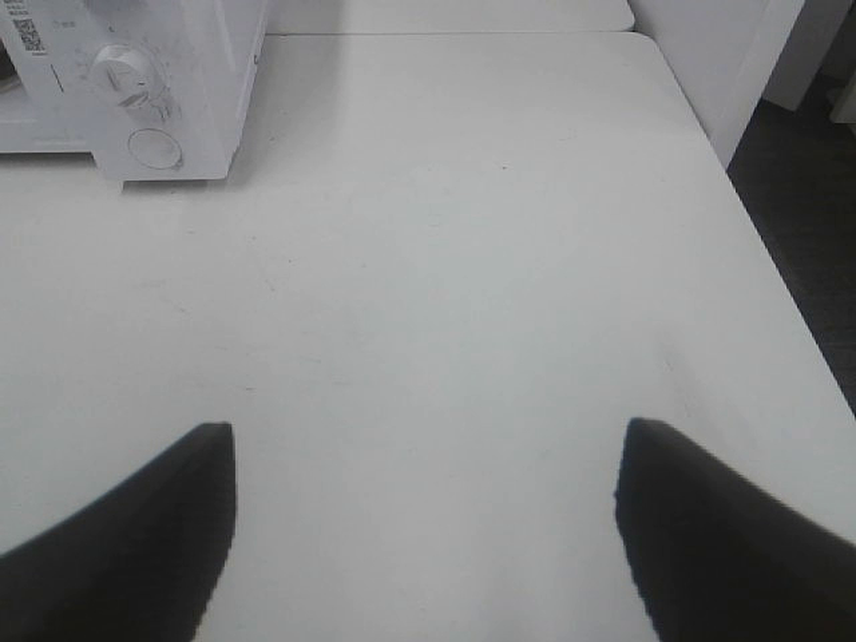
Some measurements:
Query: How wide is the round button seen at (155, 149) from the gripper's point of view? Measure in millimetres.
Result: ~37 millimetres.
